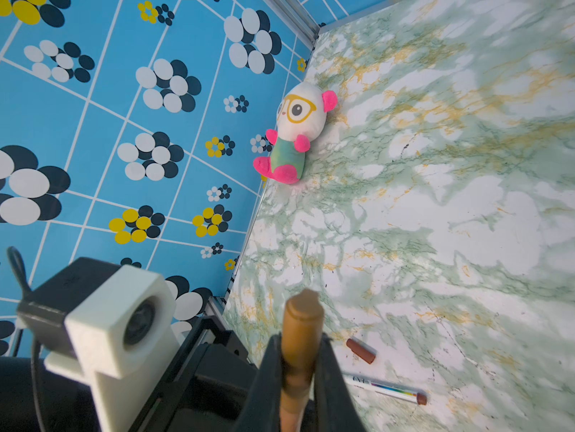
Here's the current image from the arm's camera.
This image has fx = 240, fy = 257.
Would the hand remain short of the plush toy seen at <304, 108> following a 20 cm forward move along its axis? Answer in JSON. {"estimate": true}
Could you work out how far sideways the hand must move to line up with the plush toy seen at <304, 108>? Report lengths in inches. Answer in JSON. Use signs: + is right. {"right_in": 1.0}
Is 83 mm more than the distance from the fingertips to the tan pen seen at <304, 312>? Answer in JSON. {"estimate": true}
